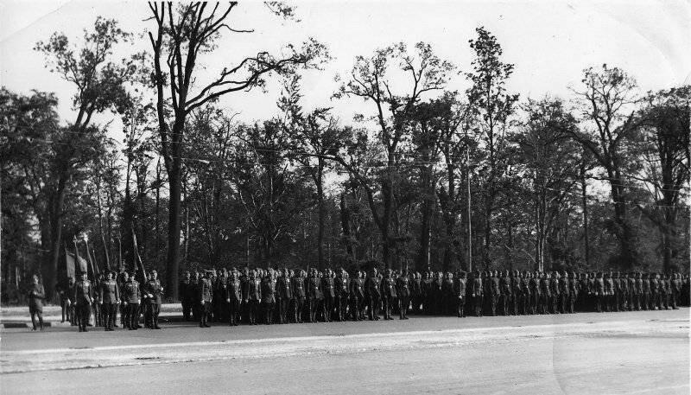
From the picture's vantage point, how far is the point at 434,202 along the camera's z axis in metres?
40.6

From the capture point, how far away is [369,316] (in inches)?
919

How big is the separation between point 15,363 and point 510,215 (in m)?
32.6

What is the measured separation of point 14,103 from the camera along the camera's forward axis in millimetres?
35000

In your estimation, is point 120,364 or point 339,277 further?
point 339,277

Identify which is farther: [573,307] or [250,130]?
[250,130]

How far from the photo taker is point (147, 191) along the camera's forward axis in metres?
45.0

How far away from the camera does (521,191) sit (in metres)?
38.5

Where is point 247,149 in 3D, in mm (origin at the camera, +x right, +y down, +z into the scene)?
(-5194, -2517, 40469)

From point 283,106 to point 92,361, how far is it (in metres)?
28.4

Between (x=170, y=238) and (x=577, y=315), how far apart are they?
1534 centimetres

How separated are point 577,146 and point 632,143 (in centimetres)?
286

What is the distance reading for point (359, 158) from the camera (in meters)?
40.1

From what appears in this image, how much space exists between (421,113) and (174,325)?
21790mm

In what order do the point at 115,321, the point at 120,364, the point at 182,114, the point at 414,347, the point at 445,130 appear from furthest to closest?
the point at 445,130 > the point at 182,114 > the point at 115,321 > the point at 414,347 > the point at 120,364

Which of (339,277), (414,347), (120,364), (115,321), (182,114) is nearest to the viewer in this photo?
(120,364)

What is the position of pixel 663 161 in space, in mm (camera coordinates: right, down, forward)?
(17710, -2019, 42500)

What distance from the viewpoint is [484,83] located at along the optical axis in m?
37.7

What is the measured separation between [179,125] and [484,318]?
14.0 meters

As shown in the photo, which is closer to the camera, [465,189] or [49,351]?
[49,351]

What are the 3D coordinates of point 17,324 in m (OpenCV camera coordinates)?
(-8.46, 3.28, 19.72)

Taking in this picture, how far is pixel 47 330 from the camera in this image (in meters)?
18.1

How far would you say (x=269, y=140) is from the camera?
4028 centimetres
